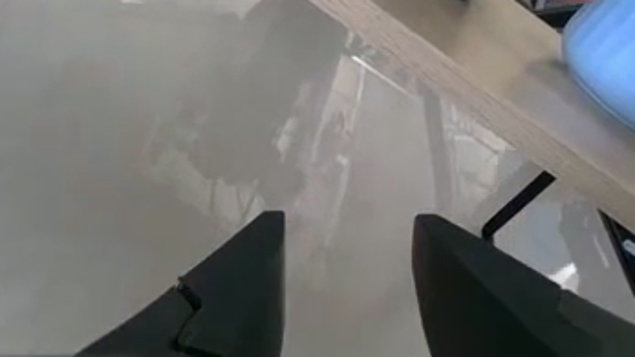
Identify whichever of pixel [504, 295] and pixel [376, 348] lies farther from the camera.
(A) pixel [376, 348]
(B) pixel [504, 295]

(A) pixel [376, 348]

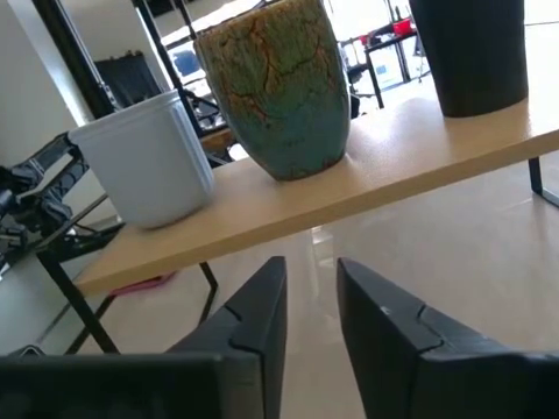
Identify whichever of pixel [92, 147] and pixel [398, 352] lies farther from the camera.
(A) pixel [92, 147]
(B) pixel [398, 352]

(A) pixel [92, 147]

